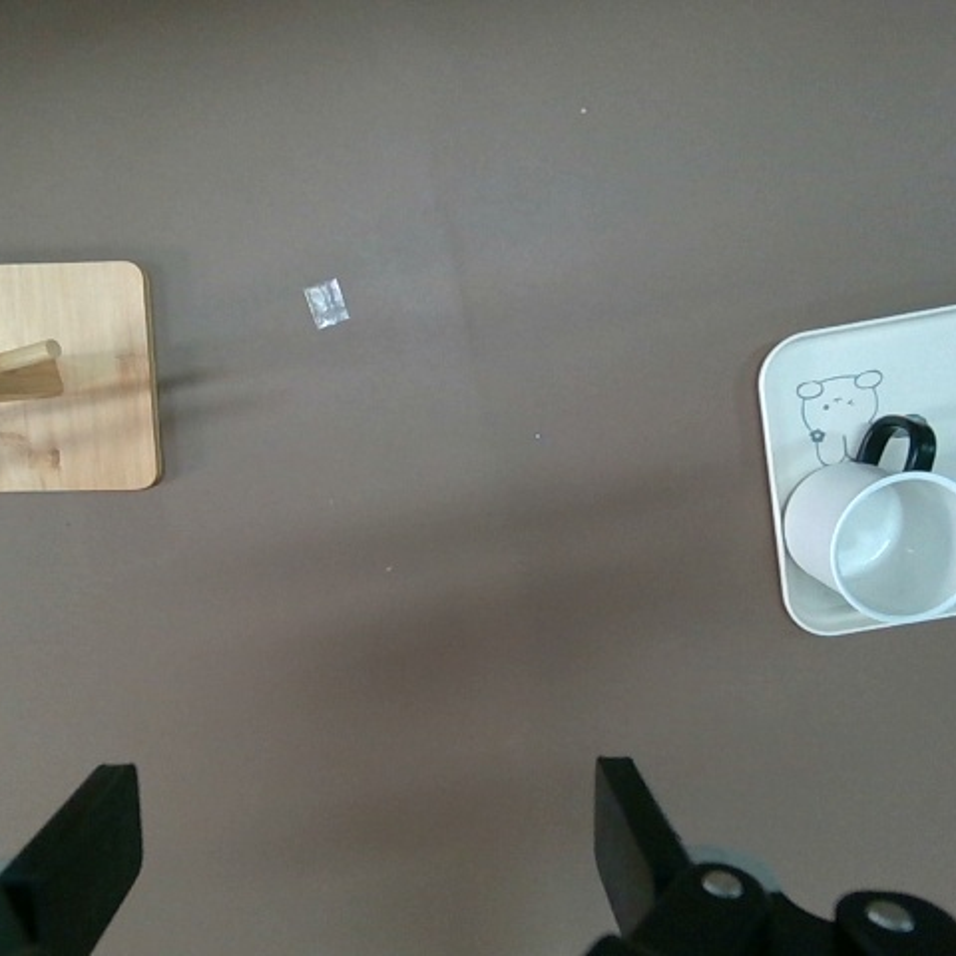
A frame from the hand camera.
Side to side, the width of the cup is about 9.4 cm.
